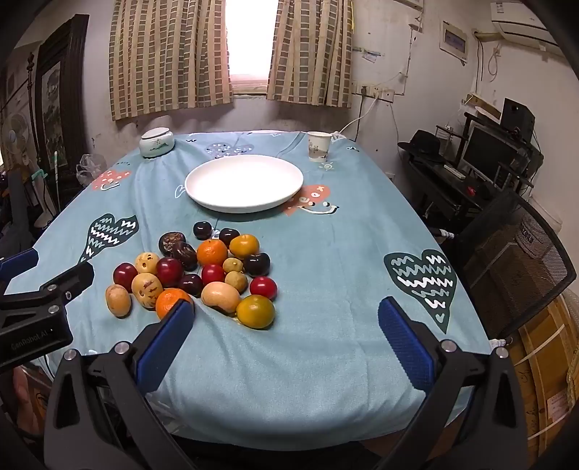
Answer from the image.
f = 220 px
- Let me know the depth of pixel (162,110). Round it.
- I'd estimate 110 centimetres.
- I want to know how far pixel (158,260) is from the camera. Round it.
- Pixel (158,260) sits about 27 centimetres away.
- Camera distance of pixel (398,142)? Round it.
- Pixel (398,142) sits about 127 centimetres away.
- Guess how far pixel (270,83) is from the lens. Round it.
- Its depth is about 98 centimetres.
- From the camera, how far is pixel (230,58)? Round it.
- The depth is 96 centimetres.
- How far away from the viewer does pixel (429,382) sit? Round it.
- It's 5 centimetres away.
